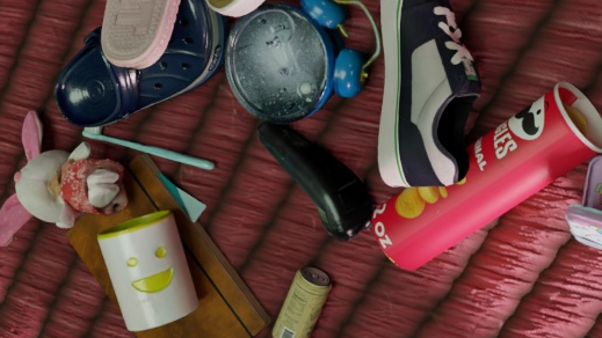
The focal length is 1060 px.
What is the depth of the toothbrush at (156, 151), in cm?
116.8
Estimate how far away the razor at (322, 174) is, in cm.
105.3
